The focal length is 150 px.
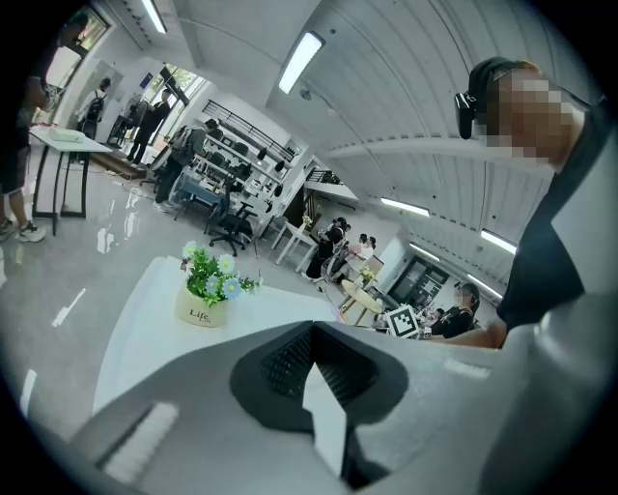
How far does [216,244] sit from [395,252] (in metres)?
4.752

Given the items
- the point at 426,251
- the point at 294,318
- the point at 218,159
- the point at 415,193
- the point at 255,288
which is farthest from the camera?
the point at 426,251

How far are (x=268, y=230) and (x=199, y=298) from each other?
3828 mm

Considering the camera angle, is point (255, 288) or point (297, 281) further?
point (297, 281)

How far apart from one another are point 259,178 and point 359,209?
5.856 meters

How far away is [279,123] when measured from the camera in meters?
2.668

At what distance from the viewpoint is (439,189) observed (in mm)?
1946

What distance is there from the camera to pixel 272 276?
2.271 m

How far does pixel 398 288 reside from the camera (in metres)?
4.566

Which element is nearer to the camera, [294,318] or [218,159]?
[294,318]

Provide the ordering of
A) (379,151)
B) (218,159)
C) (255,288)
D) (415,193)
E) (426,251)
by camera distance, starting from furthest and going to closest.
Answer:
(426,251), (415,193), (218,159), (379,151), (255,288)

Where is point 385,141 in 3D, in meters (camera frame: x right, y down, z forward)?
(1.154, -1.675, 1.809)

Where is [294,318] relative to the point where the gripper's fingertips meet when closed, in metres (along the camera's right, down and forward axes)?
(-0.070, 0.198, 0.394)

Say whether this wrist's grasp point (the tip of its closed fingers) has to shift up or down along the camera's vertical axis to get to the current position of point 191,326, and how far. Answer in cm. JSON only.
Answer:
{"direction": "down", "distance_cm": 11.0}

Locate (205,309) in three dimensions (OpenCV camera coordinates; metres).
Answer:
(-0.208, 0.118, 0.239)

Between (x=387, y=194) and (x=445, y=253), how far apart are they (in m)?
2.547

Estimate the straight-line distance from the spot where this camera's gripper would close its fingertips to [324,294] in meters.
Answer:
2.921

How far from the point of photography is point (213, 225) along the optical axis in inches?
92.33

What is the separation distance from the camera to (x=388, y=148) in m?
1.757

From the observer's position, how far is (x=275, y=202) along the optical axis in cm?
328.4

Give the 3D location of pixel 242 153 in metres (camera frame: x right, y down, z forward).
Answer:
(-1.351, -1.921, 2.437)

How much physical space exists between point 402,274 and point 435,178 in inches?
144.54

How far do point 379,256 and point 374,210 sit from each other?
152.7 cm

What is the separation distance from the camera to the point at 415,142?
1391 millimetres

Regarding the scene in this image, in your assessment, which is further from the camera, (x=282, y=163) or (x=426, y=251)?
(x=426, y=251)

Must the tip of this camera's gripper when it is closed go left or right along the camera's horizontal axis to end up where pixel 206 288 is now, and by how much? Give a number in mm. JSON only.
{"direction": "left", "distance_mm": 192}

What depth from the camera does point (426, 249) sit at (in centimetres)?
390.6
